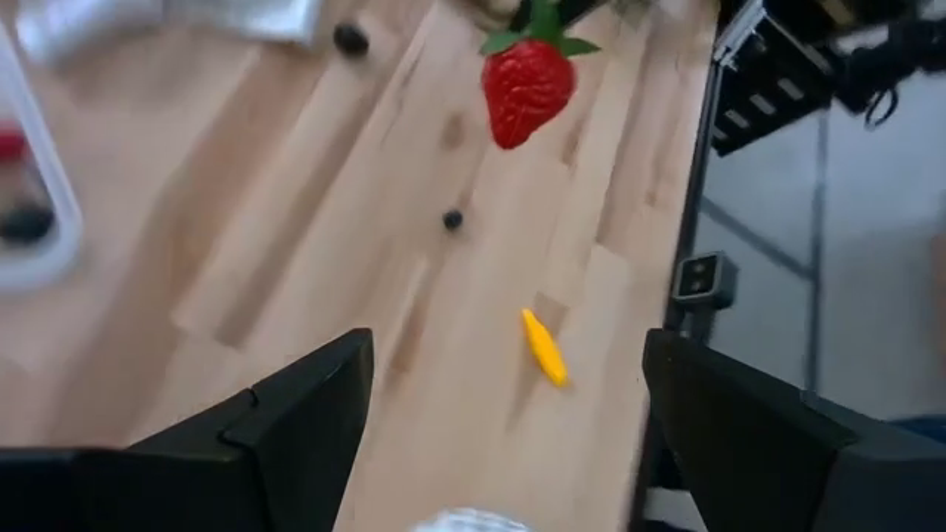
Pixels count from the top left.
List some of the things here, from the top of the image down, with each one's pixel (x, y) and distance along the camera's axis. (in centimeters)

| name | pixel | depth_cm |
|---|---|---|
| small black ball | [349, 39] | 37.0 |
| small black ball | [453, 219] | 38.2 |
| white plastic container | [40, 265] | 26.7 |
| small black camera | [702, 281] | 43.7 |
| yellow toy banana | [543, 346] | 38.8 |

